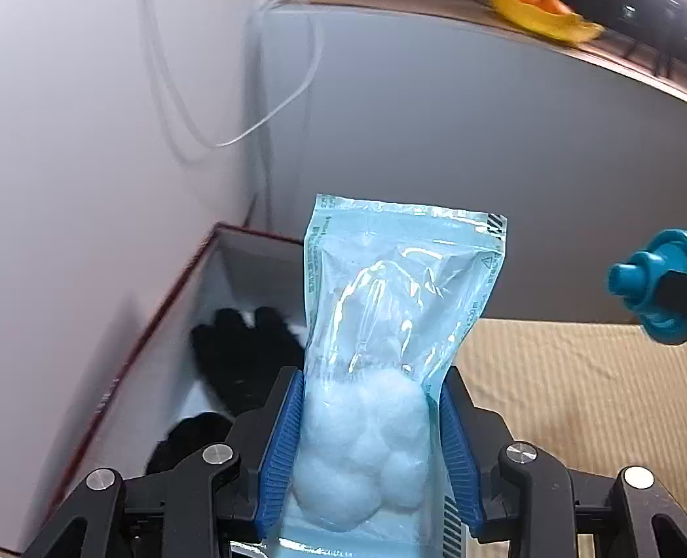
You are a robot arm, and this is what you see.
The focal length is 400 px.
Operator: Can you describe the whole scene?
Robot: A gripper with blue ribbed pads is holding a clear, light blue packet with round white balls inside. Behind it is an open box with dark red edges holding black items, next to a tan ribbed surface. A white cable hangs by the pale wall, a teal object shows at the right, and something yellow sits on a ledge at the top.
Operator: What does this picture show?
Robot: It shows a gripper holding up a sealed plastic packet of fluffy white balls in front of an open box and a tan surface.
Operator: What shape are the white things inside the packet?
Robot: They are round, like soft balls.
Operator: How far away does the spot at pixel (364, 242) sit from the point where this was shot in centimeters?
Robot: about 13.6 cm
